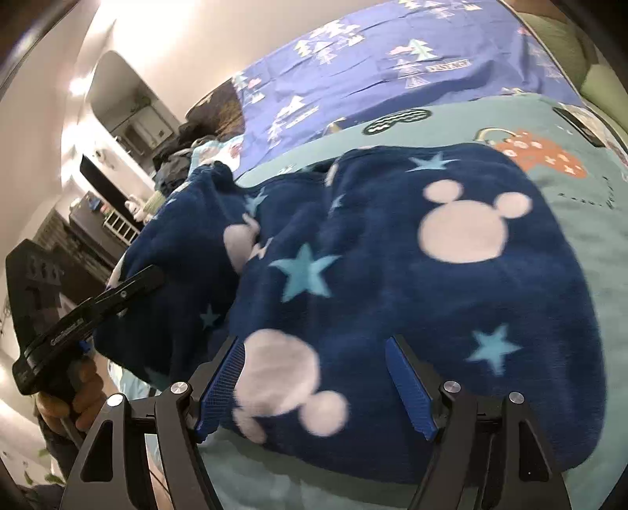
[request] Which one's further back, the spot at [307, 476] or the spot at [259, 263]? Answer in JSON.
[reply] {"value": "spot at [259, 263]"}
[request] Which one's further back, the spot at [291, 415] or the spot at [322, 114]? Answer in JSON.
[reply] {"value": "spot at [322, 114]"}
[request] Which one's further back, the spot at [265, 249] or the spot at [247, 398]? Answer in JSON.
[reply] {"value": "spot at [265, 249]"}
